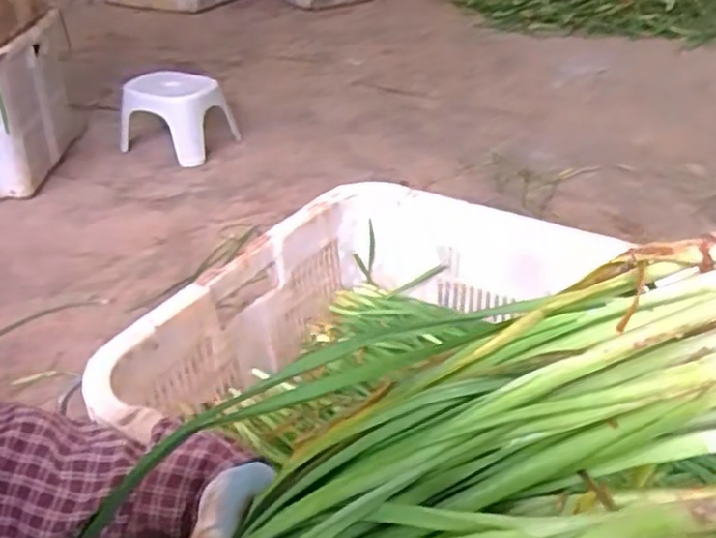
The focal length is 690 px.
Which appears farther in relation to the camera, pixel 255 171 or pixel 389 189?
pixel 255 171

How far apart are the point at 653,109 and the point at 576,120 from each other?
21.2cm

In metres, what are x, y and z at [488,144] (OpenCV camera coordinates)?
(0.357, -0.340, 1.888)

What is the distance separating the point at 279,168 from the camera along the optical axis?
175.7 centimetres

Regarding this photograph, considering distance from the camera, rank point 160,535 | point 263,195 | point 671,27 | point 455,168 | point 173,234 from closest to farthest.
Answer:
point 160,535 < point 173,234 < point 263,195 < point 455,168 < point 671,27

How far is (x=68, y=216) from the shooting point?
5.122 ft

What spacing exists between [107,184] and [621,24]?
6.628 feet

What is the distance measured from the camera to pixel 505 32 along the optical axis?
8.927 feet

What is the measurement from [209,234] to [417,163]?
624 millimetres

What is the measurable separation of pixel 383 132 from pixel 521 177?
1.495ft

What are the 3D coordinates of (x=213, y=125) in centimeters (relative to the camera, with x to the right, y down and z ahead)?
(-38.7, -38.4, 184.4)

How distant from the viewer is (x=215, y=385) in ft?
2.464

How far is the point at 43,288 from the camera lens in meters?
1.344

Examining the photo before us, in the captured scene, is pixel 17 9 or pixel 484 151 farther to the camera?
pixel 484 151

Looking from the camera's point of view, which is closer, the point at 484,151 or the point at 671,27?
the point at 484,151

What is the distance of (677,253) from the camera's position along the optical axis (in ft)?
0.762

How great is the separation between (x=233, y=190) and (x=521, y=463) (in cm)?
151.1

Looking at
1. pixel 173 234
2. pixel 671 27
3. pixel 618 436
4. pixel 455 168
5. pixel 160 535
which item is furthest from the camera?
pixel 671 27

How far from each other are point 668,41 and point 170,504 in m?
2.575

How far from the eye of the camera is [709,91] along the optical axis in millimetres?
2071

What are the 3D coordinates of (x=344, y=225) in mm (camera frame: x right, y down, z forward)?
(-17, -56, 890)

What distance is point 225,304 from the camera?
74.2 centimetres

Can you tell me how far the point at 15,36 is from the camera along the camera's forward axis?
1.448 m
